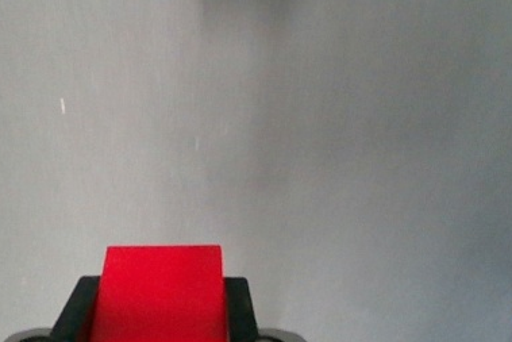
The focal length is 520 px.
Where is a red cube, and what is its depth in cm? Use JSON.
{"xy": [160, 325], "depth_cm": 13.0}
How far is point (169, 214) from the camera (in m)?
0.289
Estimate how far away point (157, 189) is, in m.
0.279
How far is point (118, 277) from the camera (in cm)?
14.4
